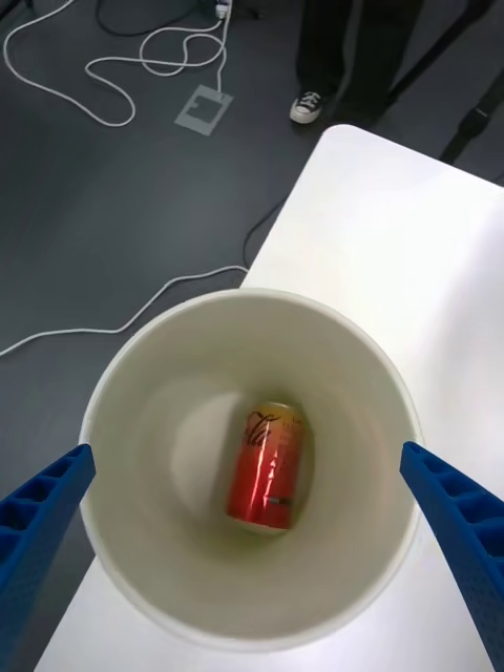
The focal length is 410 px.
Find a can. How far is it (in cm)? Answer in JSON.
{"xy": [271, 463], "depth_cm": 37.7}
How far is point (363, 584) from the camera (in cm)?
23.2
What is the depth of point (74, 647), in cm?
40.1
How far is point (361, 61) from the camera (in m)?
1.34
